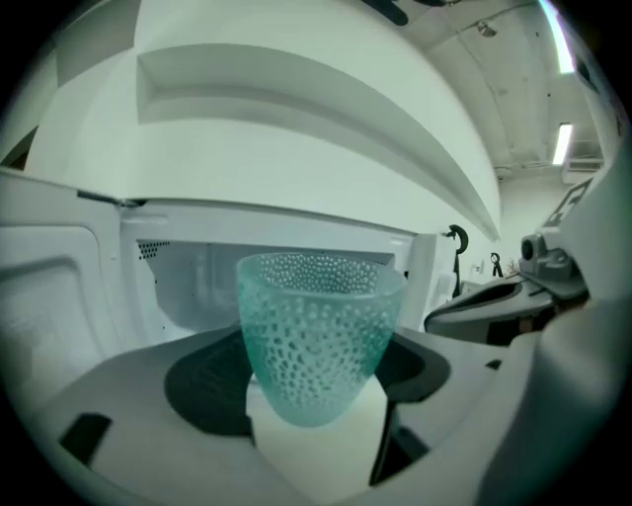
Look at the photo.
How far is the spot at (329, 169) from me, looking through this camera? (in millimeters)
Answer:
437 mm.
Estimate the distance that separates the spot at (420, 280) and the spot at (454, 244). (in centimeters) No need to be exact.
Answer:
10 cm.
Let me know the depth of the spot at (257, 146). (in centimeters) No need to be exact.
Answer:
35 cm.
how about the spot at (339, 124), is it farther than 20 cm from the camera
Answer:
Yes.
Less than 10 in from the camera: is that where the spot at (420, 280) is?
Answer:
Yes.
